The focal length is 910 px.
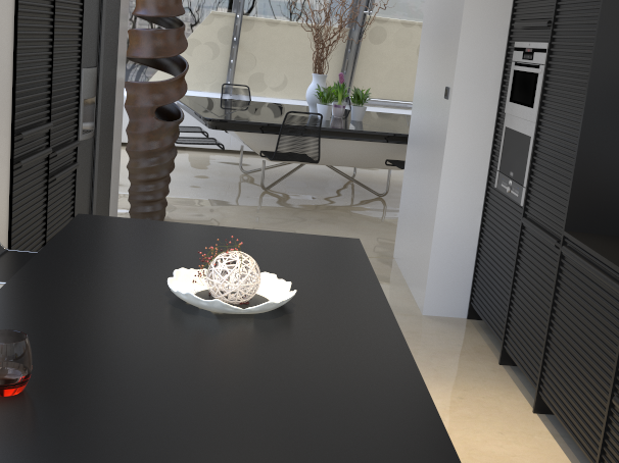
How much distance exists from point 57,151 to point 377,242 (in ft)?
10.9

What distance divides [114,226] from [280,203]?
217 inches

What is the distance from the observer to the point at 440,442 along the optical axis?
164 centimetres

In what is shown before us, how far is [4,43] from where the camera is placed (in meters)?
3.68

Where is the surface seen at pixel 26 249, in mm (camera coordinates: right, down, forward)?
(-1311, 84, 4251)

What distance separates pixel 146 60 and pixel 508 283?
150 inches

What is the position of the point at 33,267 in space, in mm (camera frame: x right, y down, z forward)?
(-754, 100, 2506)

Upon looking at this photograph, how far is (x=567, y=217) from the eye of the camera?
12.7ft

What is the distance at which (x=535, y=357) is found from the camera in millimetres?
4128

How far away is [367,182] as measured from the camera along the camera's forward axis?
10.5 meters

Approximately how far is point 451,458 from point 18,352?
0.80m

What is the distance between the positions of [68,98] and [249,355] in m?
3.19

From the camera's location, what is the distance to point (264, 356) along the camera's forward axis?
1997mm

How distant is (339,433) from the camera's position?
1638 mm

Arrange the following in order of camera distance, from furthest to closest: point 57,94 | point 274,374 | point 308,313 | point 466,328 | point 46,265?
1. point 466,328
2. point 57,94
3. point 46,265
4. point 308,313
5. point 274,374

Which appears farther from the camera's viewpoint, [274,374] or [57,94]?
[57,94]

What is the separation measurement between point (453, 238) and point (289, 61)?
23.2ft

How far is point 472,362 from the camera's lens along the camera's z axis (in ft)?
15.3

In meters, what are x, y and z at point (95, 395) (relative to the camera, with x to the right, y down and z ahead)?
(-0.40, 0.31, 1.71)

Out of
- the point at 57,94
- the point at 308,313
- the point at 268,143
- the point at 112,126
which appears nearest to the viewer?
the point at 308,313

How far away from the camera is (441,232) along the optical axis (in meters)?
5.33

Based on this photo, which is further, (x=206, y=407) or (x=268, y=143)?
(x=268, y=143)

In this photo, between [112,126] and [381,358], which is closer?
[381,358]
